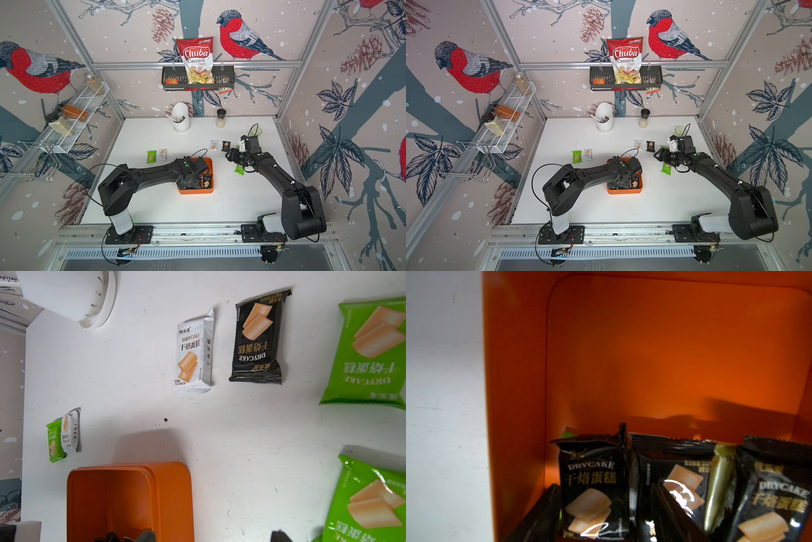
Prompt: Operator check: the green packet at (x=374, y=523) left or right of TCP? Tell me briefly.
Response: From the hand's current position, the green packet at (x=374, y=523) is to the right.

